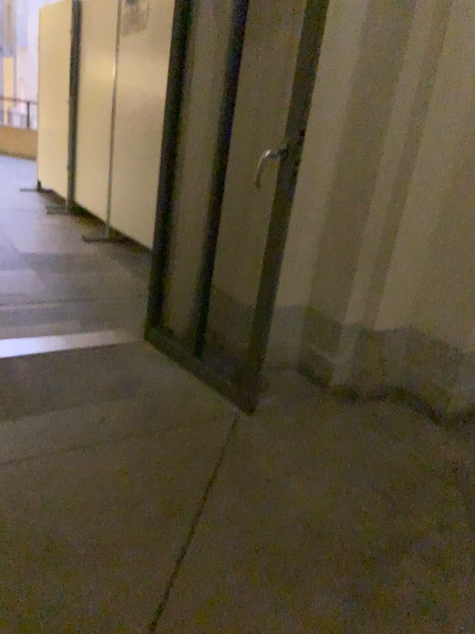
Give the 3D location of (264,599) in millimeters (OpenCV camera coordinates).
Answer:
(70, 715, 1314)

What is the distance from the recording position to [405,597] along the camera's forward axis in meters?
1.38

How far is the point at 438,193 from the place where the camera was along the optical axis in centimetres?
222

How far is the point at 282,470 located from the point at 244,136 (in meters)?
1.41

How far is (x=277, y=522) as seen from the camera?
158 centimetres

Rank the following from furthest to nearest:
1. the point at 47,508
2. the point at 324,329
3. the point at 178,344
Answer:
the point at 178,344 → the point at 324,329 → the point at 47,508

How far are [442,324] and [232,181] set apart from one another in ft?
3.68

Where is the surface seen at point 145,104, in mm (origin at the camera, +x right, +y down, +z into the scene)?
(-651, -1478, 3814)

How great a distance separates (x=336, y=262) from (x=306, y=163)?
1.48 feet

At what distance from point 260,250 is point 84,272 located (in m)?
1.70

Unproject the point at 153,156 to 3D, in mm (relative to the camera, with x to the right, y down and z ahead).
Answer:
(-598, -1105, 3816)

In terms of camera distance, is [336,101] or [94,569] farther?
[336,101]

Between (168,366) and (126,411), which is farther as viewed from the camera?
(168,366)

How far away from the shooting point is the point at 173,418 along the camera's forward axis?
2.05 metres

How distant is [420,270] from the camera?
2326 millimetres

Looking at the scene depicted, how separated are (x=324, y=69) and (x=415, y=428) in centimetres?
153

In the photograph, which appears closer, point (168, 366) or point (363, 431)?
point (363, 431)

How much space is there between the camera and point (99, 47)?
4535mm

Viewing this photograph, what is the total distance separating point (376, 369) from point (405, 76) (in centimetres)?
122

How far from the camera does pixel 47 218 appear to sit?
4977mm

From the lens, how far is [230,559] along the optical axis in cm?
142

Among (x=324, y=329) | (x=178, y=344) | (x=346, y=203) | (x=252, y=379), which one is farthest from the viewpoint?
(x=178, y=344)

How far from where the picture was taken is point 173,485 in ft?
5.50
